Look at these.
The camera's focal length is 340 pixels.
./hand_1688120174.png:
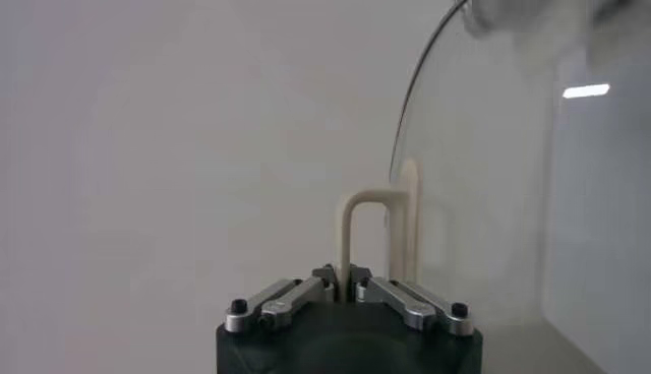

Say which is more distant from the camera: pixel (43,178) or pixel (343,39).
Pixel (43,178), I'd say.
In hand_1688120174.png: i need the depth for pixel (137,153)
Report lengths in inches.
It's roughly 26.9 inches from the lens.
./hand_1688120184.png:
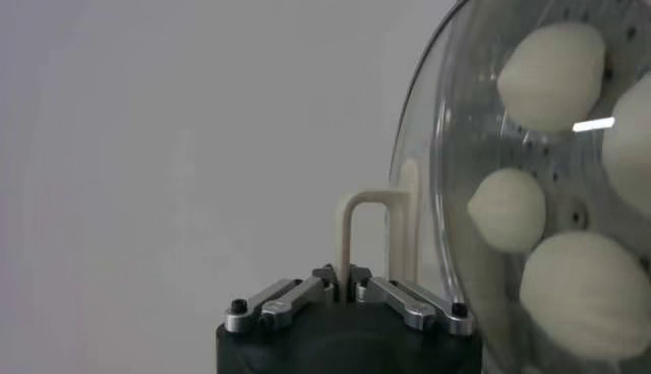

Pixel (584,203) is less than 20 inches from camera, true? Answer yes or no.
yes
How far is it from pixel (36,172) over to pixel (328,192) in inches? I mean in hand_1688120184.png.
About 19.9 inches, straight-line.
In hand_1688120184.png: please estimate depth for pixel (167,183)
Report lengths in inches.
22.1 inches or so.
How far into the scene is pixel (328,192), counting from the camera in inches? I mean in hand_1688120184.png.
21.4 inches from the camera.
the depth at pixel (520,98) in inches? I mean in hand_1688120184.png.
Estimated at 9.1 inches.
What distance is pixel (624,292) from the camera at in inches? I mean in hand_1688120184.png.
It's about 6.8 inches away.
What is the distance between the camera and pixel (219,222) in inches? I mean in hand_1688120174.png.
26.6 inches from the camera.
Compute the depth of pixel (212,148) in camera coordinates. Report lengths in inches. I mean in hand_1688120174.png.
The camera is 25.9 inches from pixel (212,148).
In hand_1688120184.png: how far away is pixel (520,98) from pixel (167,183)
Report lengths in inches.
About 20.7 inches.
